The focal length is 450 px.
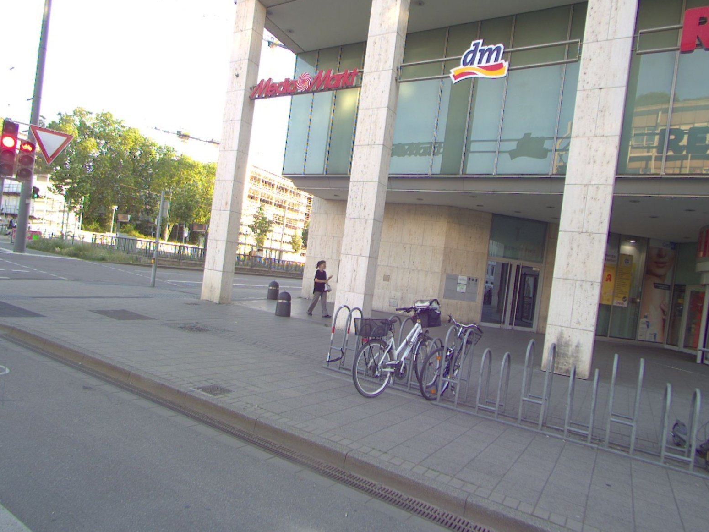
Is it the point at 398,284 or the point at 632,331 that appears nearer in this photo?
the point at 398,284

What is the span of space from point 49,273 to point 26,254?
8.07m

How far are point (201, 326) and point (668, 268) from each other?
60.1ft

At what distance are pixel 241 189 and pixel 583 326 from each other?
33.7 feet

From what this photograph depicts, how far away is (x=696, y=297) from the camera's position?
61.2 ft

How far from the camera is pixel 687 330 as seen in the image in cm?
1782

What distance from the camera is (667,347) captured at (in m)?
18.5

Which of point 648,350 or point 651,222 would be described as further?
point 648,350

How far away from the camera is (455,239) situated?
1694 cm

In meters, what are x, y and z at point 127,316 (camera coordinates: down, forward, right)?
(1.05, 9.69, -4.93)

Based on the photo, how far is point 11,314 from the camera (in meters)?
8.12

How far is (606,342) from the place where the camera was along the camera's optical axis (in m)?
17.8

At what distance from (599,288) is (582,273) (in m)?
0.40

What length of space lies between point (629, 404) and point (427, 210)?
1094 centimetres

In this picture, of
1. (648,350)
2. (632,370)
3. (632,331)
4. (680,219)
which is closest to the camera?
(632,370)

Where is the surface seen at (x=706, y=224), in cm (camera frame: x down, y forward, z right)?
(-122, 1399, 1069)

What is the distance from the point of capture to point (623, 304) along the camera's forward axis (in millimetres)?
18183

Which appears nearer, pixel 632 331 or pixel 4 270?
pixel 4 270

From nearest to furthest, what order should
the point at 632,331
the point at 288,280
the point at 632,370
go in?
1. the point at 632,370
2. the point at 632,331
3. the point at 288,280

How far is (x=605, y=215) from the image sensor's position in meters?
8.81

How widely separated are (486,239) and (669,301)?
8293mm

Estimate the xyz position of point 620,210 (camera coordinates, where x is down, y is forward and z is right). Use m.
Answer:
(-1.59, 13.62, 7.89)

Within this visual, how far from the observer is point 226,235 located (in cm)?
1399
